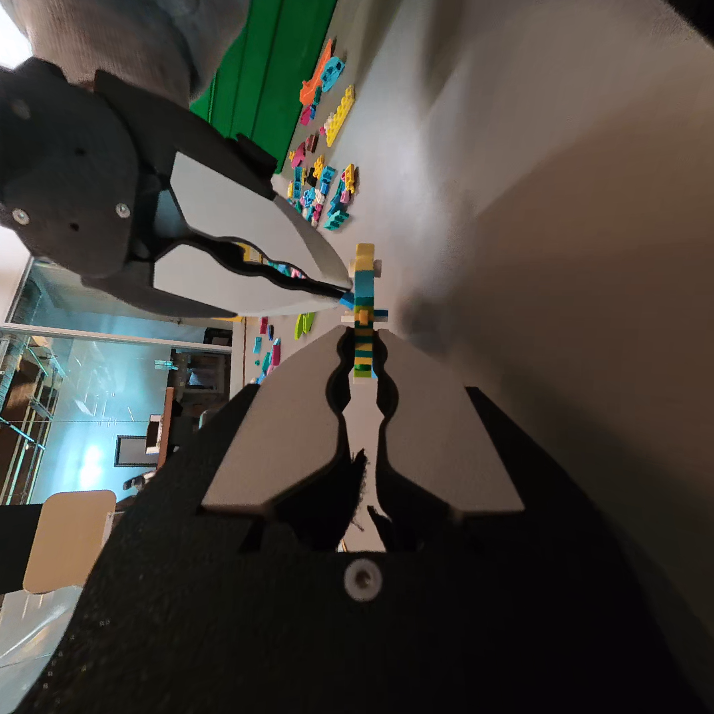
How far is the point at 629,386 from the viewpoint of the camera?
0.269 feet

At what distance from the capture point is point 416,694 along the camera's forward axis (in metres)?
0.04

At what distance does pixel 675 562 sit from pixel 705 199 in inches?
3.24

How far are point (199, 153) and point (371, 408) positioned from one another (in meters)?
0.15

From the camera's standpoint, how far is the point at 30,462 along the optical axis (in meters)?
3.03

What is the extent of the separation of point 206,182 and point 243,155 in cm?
2.1

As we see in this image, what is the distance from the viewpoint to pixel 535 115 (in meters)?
0.11

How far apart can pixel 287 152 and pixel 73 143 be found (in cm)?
39.9

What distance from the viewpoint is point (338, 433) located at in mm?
79

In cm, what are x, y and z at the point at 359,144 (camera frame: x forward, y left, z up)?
(24.5, -0.2, 16.3)

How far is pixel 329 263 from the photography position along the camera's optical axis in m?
0.16

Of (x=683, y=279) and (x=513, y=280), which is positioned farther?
(x=513, y=280)

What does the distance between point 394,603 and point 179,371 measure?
14.789 feet

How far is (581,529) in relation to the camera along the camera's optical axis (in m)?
0.06

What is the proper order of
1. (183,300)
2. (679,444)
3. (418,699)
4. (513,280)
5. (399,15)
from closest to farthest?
(418,699), (679,444), (513,280), (183,300), (399,15)

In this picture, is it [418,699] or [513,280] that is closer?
[418,699]

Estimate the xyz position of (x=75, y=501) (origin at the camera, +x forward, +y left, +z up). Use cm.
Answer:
(133.8, 115.9, -59.4)

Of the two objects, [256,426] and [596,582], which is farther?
[256,426]

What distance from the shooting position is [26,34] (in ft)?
0.56

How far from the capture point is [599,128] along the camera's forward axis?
0.10m

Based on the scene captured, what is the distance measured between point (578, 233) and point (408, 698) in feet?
0.38

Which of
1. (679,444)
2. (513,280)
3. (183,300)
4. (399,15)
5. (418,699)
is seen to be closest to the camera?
(418,699)

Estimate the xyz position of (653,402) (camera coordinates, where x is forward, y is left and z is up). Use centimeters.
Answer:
(7.8, -7.2, -1.1)
